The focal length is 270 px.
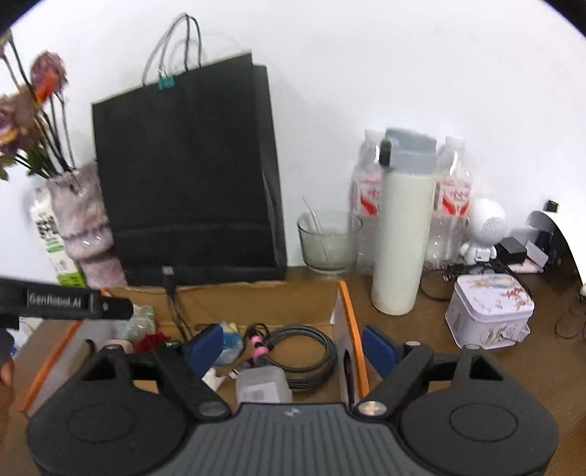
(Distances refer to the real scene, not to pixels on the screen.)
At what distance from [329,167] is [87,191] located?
37.1 cm

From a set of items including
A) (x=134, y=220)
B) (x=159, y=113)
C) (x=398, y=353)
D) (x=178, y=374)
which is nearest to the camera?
(x=178, y=374)

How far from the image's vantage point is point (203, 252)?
34.3cm

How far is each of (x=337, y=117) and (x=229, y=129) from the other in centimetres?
16.6

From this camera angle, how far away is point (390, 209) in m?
0.28

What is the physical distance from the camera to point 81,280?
0.41 meters

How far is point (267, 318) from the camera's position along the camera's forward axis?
31.4 centimetres

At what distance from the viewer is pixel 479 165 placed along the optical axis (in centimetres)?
35.2

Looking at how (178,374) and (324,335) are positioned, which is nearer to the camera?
(178,374)

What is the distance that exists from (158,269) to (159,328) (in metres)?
0.09

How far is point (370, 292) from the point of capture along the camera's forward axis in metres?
0.38

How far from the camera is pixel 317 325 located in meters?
0.32

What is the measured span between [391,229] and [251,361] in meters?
0.21

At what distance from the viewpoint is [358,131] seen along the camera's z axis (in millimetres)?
353

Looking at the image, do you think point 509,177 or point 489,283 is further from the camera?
point 509,177

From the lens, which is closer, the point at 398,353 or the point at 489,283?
the point at 398,353

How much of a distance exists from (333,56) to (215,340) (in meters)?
0.38

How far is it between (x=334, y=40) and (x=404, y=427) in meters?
0.41

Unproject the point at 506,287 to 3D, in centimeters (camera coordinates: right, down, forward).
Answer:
(26.6, 3.2, 26.7)

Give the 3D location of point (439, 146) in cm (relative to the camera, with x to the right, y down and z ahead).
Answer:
(22.0, -17.7, 34.7)

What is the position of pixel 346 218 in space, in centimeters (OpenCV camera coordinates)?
(7.8, -6.7, 40.7)

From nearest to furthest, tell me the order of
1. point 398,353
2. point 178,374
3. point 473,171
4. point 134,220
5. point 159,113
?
1. point 178,374
2. point 398,353
3. point 159,113
4. point 134,220
5. point 473,171

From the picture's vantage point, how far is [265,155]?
28.4cm
